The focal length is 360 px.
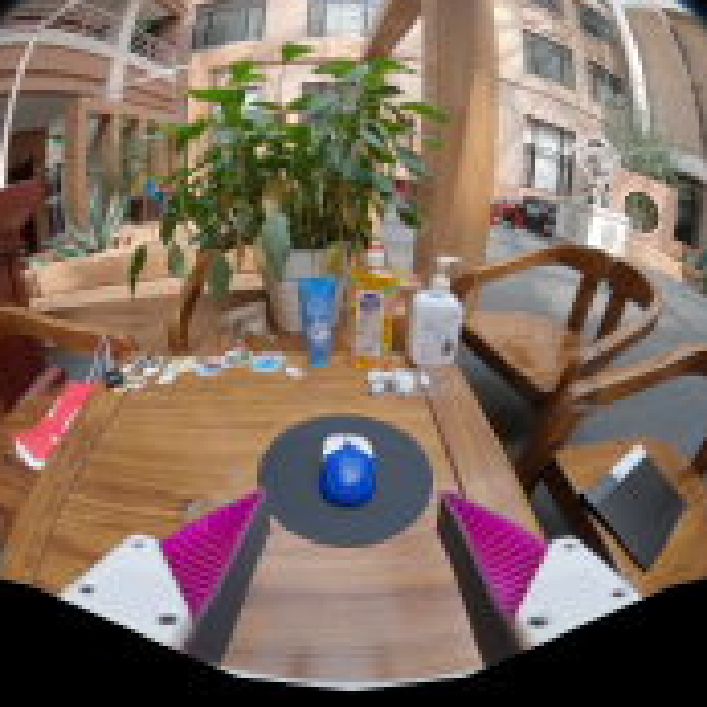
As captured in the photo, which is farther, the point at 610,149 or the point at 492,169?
the point at 610,149

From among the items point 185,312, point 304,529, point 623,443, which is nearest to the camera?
point 304,529

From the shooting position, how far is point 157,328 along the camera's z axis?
1.581 metres

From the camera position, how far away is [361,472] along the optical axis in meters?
0.377

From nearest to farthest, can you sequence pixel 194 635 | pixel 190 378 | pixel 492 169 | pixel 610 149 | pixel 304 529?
pixel 194 635, pixel 304 529, pixel 190 378, pixel 492 169, pixel 610 149

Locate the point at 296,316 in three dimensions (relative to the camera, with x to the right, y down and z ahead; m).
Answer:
(-0.164, -0.107, 1.020)

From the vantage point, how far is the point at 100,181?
4115mm

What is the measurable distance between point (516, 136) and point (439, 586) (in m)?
7.384

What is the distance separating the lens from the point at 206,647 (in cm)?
6.2

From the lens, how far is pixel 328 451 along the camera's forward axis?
42.0 centimetres

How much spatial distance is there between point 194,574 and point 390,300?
526mm

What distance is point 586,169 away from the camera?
451.0 cm

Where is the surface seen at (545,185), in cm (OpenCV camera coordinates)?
(380.9, -337.2, 578.0)

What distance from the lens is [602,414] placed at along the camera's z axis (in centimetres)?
143.4

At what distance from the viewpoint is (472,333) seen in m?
1.178

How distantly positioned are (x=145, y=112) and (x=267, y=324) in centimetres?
627.6

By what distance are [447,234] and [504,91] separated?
240.28 inches

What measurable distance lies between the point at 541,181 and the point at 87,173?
8172 mm

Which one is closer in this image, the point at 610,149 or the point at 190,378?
the point at 190,378

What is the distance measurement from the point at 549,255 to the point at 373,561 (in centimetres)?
142.7

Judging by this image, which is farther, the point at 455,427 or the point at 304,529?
the point at 455,427

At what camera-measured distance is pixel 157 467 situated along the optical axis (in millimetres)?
400

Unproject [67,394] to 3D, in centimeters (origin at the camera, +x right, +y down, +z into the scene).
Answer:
(-74.4, 9.7, 69.8)
